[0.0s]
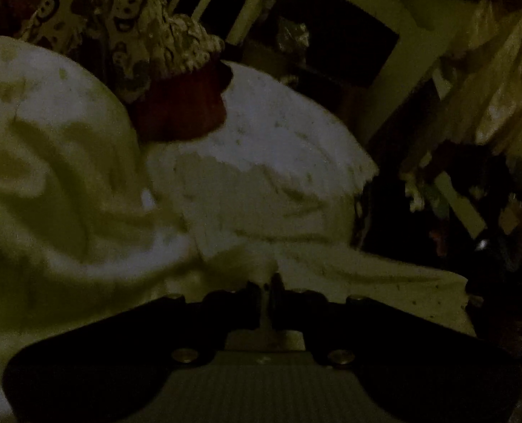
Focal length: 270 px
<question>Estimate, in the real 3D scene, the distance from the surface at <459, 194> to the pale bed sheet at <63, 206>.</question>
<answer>149.3 cm.</answer>
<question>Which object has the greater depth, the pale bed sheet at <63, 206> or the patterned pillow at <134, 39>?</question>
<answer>The patterned pillow.</answer>
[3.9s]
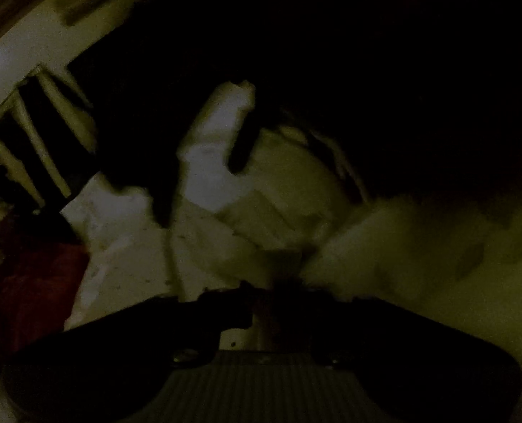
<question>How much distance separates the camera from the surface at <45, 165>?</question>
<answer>147.7 cm.</answer>
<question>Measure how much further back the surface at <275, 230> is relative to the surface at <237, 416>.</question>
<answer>15.3 cm.</answer>
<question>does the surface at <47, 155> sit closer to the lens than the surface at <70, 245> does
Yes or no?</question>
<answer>No.</answer>
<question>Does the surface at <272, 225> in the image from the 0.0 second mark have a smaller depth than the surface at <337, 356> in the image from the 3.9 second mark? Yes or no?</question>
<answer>No.</answer>
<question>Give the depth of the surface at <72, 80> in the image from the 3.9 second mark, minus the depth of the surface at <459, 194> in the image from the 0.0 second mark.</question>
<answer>42.5 cm.</answer>
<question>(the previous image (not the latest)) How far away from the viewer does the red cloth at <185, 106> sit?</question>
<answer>58.8 cm.</answer>
